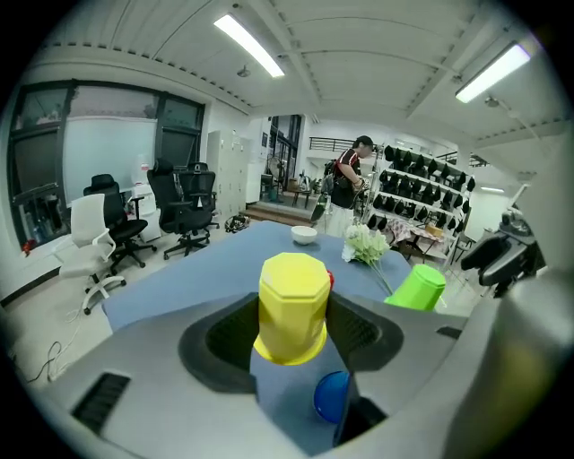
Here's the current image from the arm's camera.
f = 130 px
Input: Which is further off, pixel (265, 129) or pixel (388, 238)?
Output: I'd go with pixel (265, 129).
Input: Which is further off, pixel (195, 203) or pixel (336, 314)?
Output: I'd go with pixel (195, 203).
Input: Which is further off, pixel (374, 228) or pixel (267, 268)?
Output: I'd go with pixel (374, 228).
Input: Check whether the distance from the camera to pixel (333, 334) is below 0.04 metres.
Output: No
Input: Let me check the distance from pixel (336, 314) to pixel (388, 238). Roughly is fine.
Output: roughly 2.6 metres
